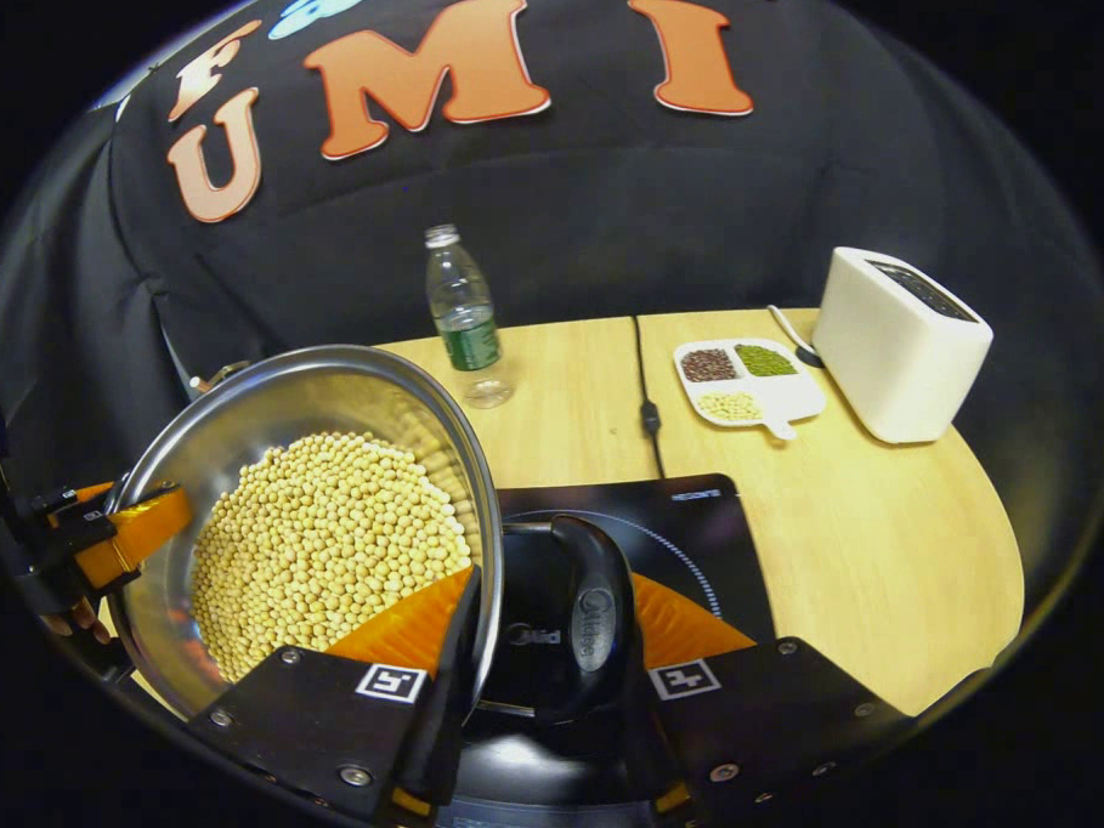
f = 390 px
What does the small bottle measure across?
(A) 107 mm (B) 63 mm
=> (B)
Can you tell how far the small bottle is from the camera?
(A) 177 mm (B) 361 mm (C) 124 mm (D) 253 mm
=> (B)
